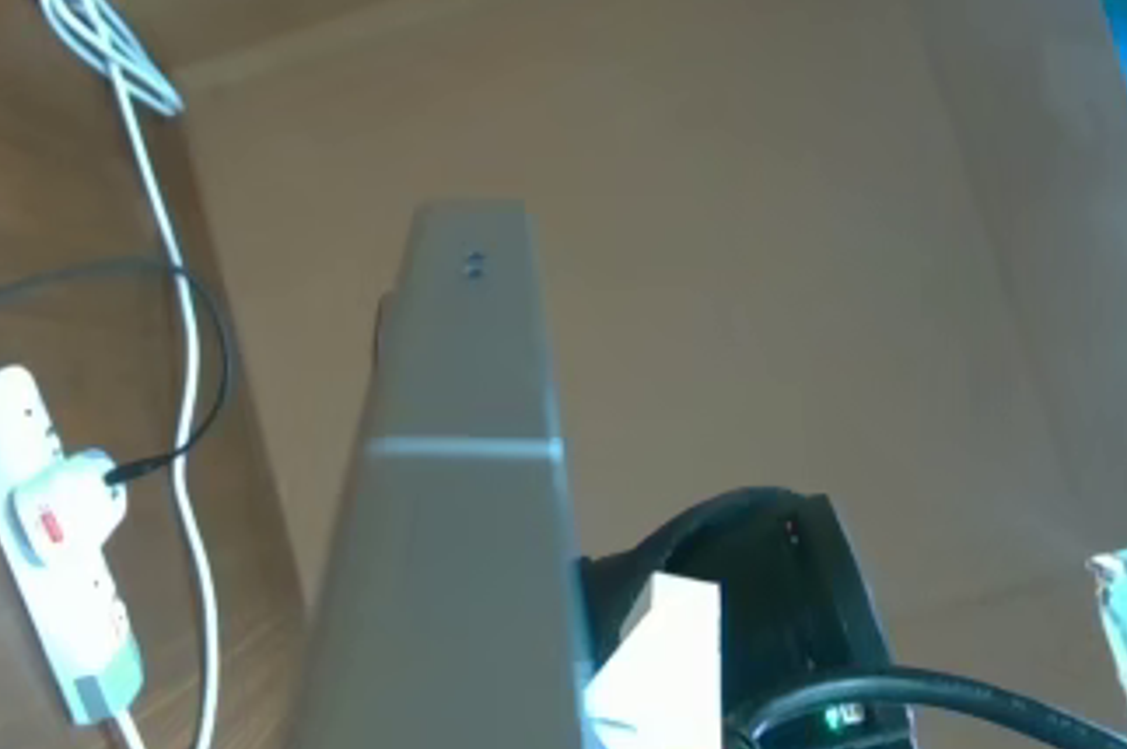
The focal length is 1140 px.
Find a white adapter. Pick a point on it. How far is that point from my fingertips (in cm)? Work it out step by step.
Where the fingertips would meet: at (459, 744), depth ~ 9.5 cm
White adapter: at (54, 502), depth ~ 59.1 cm
Forward = object depth - fingertip depth = 59.1 - 9.5 = 49.6 cm
Right of the fingertips ~ -21.6 cm
Down from the fingertips ~ 5.0 cm
Straight-line distance = sqrt(forward**2 + right**2 + down**2) = sqrt(49.6**2 + (-21.6)**2 + 5.0**2) = 54.3 cm
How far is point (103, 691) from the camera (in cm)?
63.1
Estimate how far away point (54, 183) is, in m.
0.778
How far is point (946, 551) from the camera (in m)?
0.939
